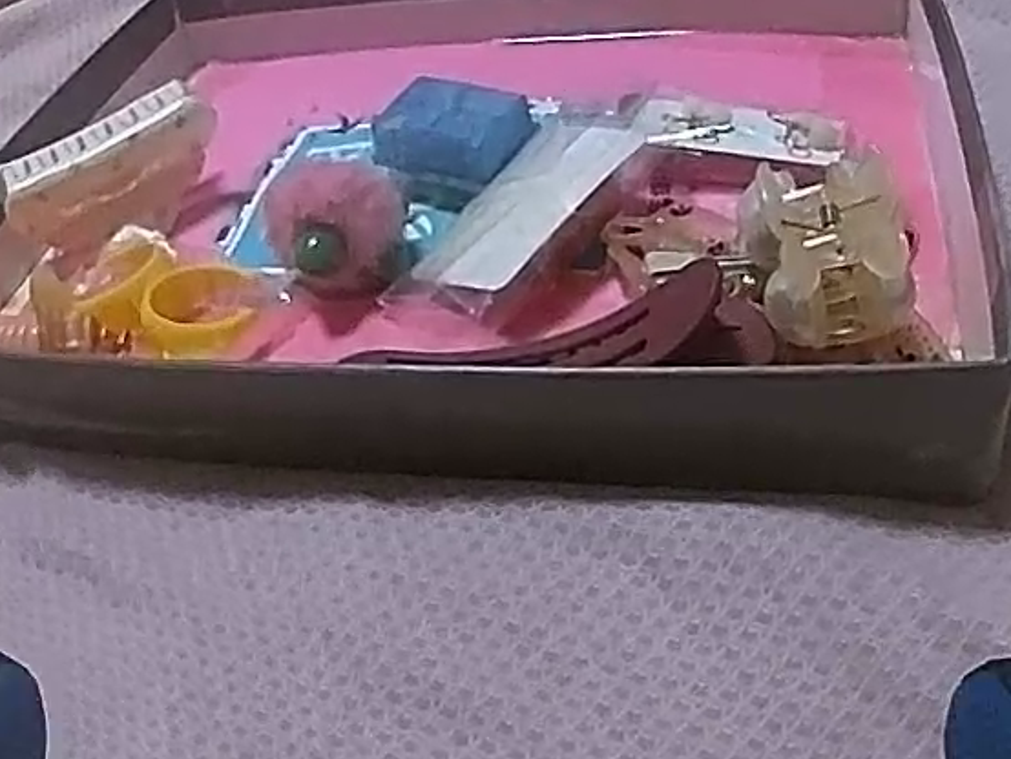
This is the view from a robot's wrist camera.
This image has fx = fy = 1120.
- How far should the jaws open to grab the pink fuzzy ball at (325, 219)? Roughly is fine.
- That'd be about 4 cm.
- What depth would a depth sensor at the camera report for the pink fuzzy ball at (325, 219)? Roughly is fine.
- About 30 cm from the camera.
